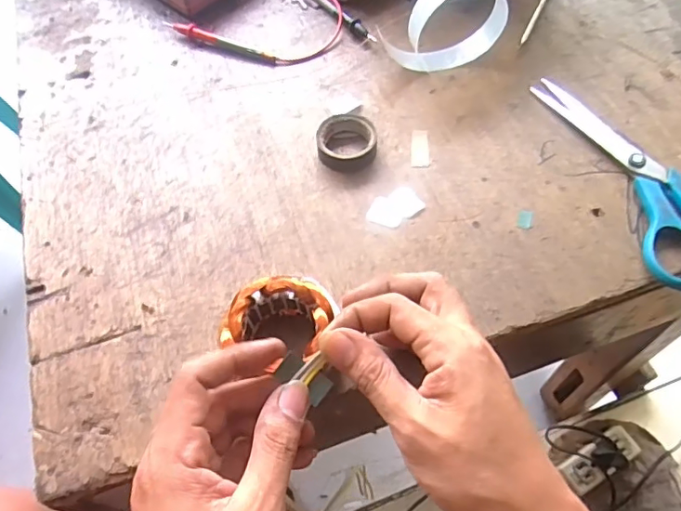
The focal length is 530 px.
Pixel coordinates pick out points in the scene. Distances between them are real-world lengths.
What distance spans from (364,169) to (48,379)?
267mm

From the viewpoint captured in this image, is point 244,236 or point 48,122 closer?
point 244,236

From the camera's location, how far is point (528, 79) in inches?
18.07

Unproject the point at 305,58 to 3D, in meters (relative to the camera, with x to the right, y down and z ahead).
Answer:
(-0.033, -0.183, 0.489)

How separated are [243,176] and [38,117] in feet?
0.67

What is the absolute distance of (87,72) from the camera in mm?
492

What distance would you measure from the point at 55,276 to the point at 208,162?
0.468ft

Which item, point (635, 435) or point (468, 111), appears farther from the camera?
point (635, 435)

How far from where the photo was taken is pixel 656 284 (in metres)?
0.35

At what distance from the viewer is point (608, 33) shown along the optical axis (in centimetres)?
48.6

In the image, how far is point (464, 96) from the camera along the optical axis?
45.2 cm

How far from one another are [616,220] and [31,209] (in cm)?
44.3

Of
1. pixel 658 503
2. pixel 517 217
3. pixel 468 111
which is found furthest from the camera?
pixel 658 503

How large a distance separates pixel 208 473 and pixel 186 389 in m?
0.04

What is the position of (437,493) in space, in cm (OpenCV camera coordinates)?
(4.4, 10.8, 24.0)

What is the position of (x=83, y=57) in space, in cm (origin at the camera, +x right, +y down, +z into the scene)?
(-24.6, -19.0, 50.1)

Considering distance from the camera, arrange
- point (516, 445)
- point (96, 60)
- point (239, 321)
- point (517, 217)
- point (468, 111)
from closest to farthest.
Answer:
1. point (516, 445)
2. point (239, 321)
3. point (517, 217)
4. point (468, 111)
5. point (96, 60)

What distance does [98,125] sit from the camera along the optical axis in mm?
455

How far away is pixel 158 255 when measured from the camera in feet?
1.26

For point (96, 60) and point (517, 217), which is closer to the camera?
point (517, 217)

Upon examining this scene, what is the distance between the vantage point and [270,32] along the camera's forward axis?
1.672 ft

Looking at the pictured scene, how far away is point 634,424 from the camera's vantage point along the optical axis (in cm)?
74.9

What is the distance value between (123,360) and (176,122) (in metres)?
0.21
